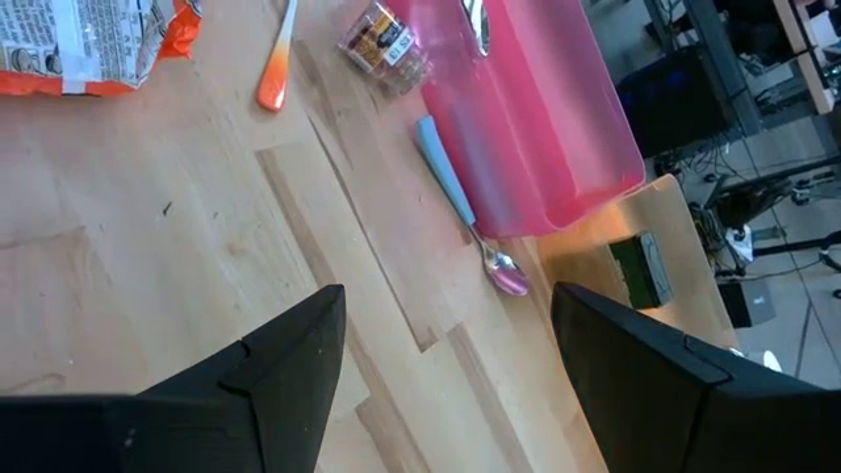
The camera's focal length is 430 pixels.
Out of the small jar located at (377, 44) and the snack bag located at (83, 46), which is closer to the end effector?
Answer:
The snack bag sits closer.
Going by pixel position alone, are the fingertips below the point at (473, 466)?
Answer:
No.
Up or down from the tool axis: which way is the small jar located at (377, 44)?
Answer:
Shift up.
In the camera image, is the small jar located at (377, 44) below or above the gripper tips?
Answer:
The small jar located at (377, 44) appears above the gripper tips in the camera image.
